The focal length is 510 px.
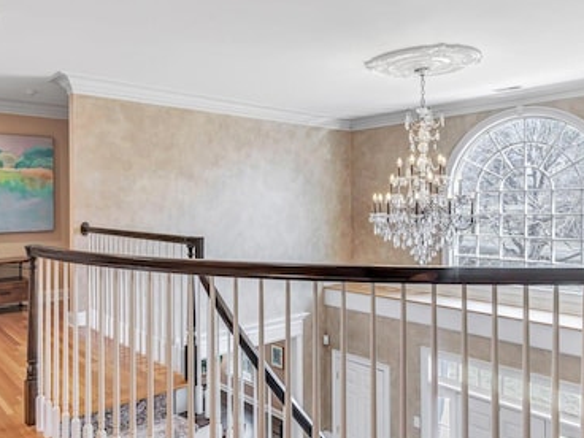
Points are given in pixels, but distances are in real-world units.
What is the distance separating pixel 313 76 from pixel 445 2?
1.80m

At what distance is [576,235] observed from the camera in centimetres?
557

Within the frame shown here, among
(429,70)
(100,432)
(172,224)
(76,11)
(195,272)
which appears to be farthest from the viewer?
(172,224)

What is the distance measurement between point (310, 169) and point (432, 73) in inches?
103

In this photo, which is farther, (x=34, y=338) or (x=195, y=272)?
(x=34, y=338)

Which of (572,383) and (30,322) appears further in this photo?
(572,383)

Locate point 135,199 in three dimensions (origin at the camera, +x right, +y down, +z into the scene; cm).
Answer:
(-157, -19, 501)

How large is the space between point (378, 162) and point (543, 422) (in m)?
3.64

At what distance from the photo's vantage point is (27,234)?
575cm

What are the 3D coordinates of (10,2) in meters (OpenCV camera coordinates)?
(-1.65, -1.26, 2.95)

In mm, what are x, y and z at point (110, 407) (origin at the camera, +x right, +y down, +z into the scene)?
(-1130, 1168, 3016)

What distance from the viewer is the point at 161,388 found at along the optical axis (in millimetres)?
3292

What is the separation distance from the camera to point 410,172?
479 cm

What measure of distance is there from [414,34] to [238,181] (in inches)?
113

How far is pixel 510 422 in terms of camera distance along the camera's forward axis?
5187 millimetres

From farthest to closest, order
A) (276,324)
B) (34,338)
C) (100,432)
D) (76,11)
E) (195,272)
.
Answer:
(276,324), (76,11), (34,338), (100,432), (195,272)

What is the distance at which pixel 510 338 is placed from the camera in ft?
16.8

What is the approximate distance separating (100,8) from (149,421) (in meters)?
2.45

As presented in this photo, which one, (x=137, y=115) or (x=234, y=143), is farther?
(x=234, y=143)

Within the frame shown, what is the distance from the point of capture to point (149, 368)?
1.95 m

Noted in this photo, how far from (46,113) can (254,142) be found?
2509mm

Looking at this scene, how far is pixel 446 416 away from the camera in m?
5.55

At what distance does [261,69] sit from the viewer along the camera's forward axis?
15.0 feet
